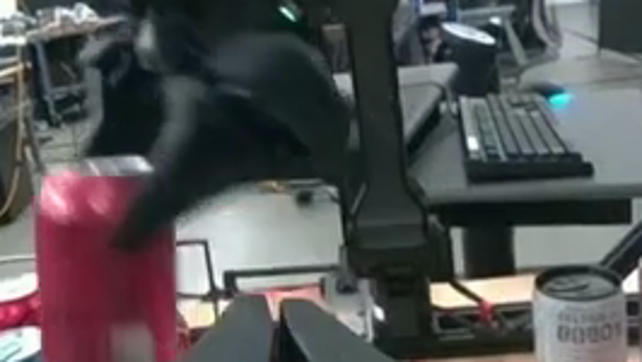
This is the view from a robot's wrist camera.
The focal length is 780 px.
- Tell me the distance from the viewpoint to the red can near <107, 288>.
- approximately 33.0 centimetres
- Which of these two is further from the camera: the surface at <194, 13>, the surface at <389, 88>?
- the surface at <389, 88>
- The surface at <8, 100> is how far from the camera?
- approximately 513.8 centimetres
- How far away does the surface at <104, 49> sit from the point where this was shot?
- approximately 39.8 centimetres
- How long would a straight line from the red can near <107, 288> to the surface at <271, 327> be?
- approximately 25.3 centimetres
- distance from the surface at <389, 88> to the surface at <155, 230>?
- approximately 40.7 centimetres
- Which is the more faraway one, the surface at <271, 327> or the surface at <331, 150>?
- the surface at <331, 150>
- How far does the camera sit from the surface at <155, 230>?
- approximately 33.0 centimetres
